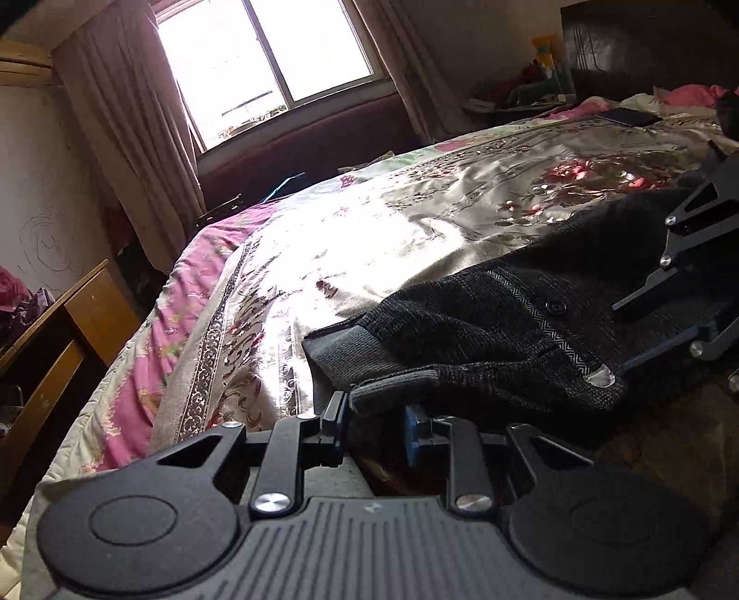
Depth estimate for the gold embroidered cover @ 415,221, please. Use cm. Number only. 51.6
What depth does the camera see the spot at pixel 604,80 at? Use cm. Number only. 106.2
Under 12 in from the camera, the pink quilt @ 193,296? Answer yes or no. No.
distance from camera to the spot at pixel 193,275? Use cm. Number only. 77.3
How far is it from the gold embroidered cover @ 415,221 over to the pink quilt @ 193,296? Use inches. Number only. 18.4
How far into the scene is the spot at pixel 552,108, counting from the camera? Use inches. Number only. 52.7
